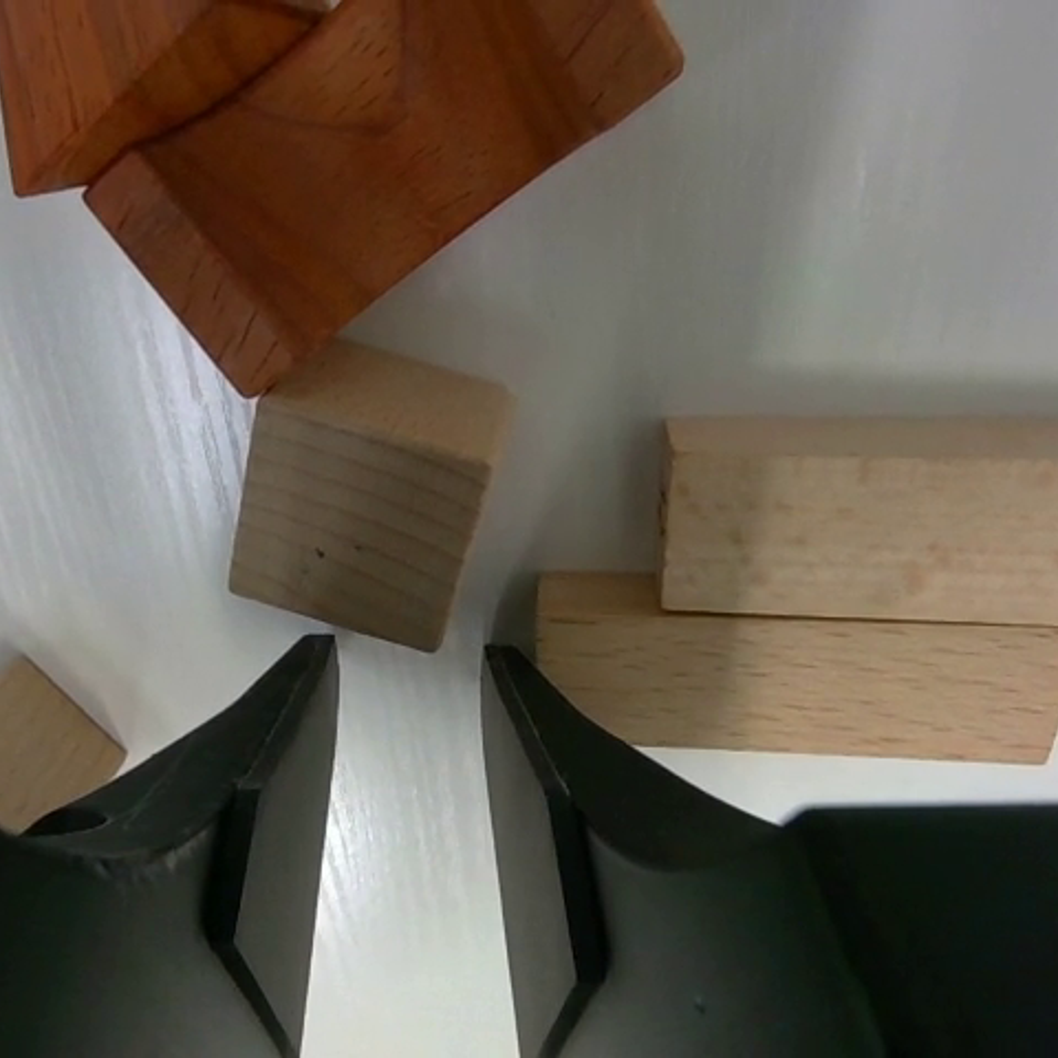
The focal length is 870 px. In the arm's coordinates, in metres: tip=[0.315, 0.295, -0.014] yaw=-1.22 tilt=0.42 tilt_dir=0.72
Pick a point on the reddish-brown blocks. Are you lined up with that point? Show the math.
Reddish-brown blocks: at (360, 155)
Spot straight below the gripper: (405, 651)
Error right in the image ≈ -0.002 m
Error up in the image ≈ 0.081 m
Image right, in the arm's axes = (cos(yaw), sin(yaw)) = (cos(-1.22), sin(-1.22)) = (0.344, -0.939)
Image up, in the arm's axes = (-sin(yaw), cos(yaw)) = (0.939, 0.344)
Move = error right × image right + error up × image up = -0.002 × (0.344, -0.939) + 0.081 × (0.939, 0.344) = (0.075, 0.030) m
Target = tip + move = (0.315, 0.295) + (0.075, 0.030) = (0.390, 0.325) m
Distance to move = √(0.075² + 0.030²) = 0.081 m
Lined up (within 0.02 m)? 0.081 ≥ 0.02, so no
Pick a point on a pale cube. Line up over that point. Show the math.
Pale cube: at (369, 492)
Spot straight below the gripper: (405, 651)
Error right in the image ≈ 0.001 m
Error up in the image ≈ 0.043 m
Image right, in the arm's axes = (cos(yaw), sin(yaw)) = (cos(-1.22), sin(-1.22)) = (0.344, -0.939)
Image up, in the arm's axes = (-sin(yaw), cos(yaw)) = (0.939, 0.344)
Move = error right × image right + error up × image up = 0.001 × (0.344, -0.939) + 0.043 × (0.939, 0.344) = (0.041, 0.014) m
Target = tip + move = (0.315, 0.295) + (0.041, 0.014) = (0.356, 0.309) m
Distance to move = √(0.041² + 0.014²) = 0.043 m
Lined up before the move (within 0.02 m)? 0.043 ≥ 0.02, so no
